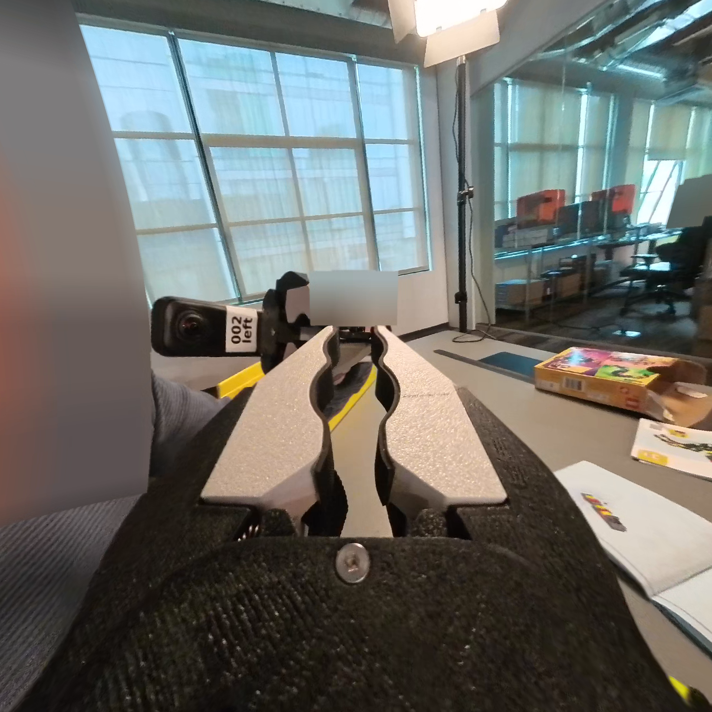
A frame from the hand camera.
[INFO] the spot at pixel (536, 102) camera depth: 152.9 inches
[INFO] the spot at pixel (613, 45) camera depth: 118.8 inches
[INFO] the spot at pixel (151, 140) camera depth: 91.1 inches
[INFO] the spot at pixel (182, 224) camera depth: 99.0 inches
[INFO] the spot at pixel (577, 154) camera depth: 173.6 inches
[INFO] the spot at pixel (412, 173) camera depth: 132.3 inches
